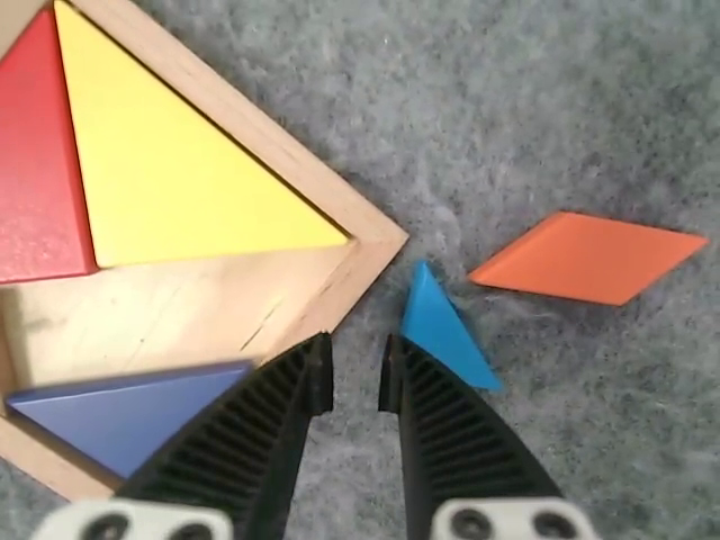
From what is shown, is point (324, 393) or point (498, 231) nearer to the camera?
point (324, 393)

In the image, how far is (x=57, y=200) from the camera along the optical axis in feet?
0.436

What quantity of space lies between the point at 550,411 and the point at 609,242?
58 millimetres

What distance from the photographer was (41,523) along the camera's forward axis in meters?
0.154

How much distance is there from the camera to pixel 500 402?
0.540ft

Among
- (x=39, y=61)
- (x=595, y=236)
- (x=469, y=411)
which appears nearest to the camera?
(x=469, y=411)

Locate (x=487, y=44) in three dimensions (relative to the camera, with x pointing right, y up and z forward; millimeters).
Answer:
(34, 67, 150)

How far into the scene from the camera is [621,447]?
17.0 cm

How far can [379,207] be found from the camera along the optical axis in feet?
0.498

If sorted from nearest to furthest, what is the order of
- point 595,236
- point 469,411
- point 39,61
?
1. point 469,411
2. point 39,61
3. point 595,236

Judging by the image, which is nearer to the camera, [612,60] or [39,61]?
[39,61]

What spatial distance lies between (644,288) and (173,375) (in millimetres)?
148

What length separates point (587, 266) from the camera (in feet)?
0.499

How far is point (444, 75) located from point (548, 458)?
12.7cm

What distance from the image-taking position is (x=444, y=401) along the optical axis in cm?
10.5

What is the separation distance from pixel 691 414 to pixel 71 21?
219 millimetres

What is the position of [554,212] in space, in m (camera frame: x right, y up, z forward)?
(0.057, 0.018, 0.158)

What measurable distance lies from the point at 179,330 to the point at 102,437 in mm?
36

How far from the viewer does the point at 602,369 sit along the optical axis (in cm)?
16.6

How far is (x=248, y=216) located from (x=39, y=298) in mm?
64

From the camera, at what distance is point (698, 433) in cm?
17.2

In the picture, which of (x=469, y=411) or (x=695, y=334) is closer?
(x=469, y=411)

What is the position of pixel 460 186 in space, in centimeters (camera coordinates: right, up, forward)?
(2.7, 2.6, 15.4)
